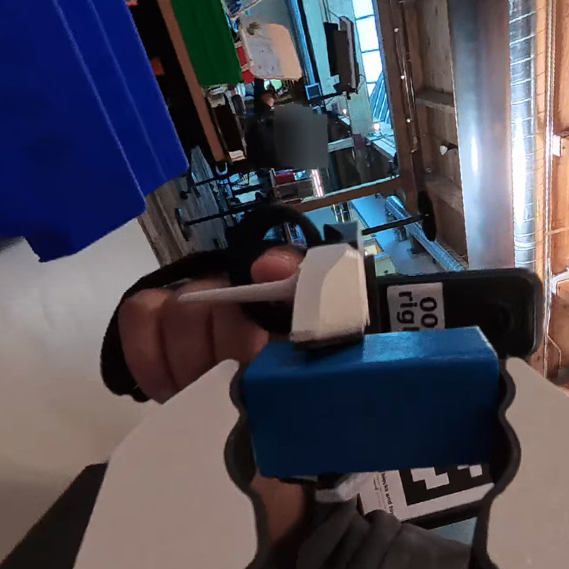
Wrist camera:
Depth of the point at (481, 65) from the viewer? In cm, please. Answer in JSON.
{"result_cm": 400.6}
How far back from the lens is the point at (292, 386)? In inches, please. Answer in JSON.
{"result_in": 4.5}
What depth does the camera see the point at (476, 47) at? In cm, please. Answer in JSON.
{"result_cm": 397.2}
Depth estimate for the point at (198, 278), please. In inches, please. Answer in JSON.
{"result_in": 9.0}
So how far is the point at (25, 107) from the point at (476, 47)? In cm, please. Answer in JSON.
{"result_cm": 431.6}
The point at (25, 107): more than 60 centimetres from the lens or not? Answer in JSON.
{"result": false}
